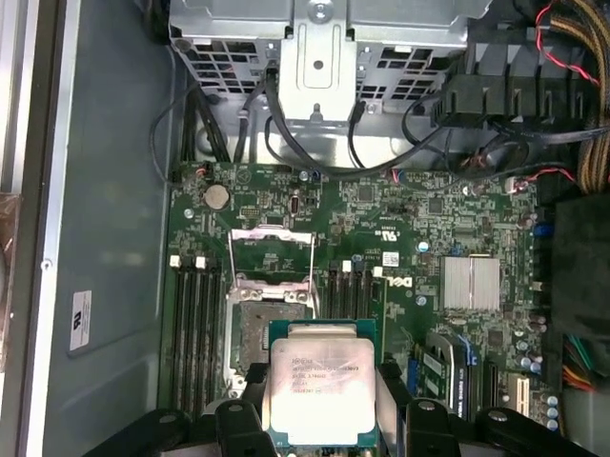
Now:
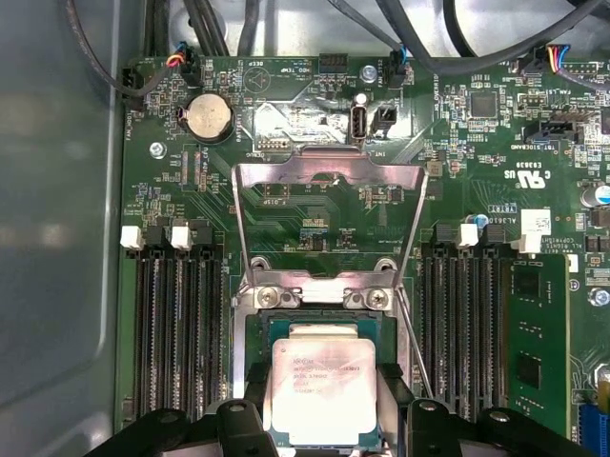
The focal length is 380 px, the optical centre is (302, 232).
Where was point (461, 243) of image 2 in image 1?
[343, 270]
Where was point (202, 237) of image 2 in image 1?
[211, 262]
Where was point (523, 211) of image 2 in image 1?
[384, 253]
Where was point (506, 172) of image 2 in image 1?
[376, 231]
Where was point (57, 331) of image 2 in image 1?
[141, 307]
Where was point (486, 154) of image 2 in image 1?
[365, 221]
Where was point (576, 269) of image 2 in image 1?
[410, 285]
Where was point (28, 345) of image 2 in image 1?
[132, 311]
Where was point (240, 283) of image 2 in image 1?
[230, 286]
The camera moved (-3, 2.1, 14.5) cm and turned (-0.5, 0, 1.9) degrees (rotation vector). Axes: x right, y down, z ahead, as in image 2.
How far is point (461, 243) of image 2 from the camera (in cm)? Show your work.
Same point in image 1: (343, 270)
Lens distortion: small
With the camera's turn undone = (343, 270) rotated by (0.5, 0, -1.9) degrees = (344, 265)
Parallax in x = 344 − 461 = -117 px
Pixels from centre = 344 − 302 = 42 px
Depth = (focal length × move right − pixels from centre × move ahead) / parallax = (380 × (-3) − 42 × 14.5) / (-117) = (-1140 − 609) / (-117) = -1749 / (-117) = 14.9 cm
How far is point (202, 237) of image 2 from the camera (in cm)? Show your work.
Same point in image 1: (211, 262)
Lens distortion: small
With the camera's turn undone = (211, 262) rotated by (0.5, 0, -1.9) degrees = (212, 262)
Parallax in y = 262 − 237 = 25 px
Pixels from centre = 262 − 232 = 30 px
Depth = (focal length × move down − pixels from centre × move ahead) / parallax = (380 × 2.1 − 30 × 14.5) / 25 = (798 − 435) / 25 = 363 / 25 = 14.5 cm
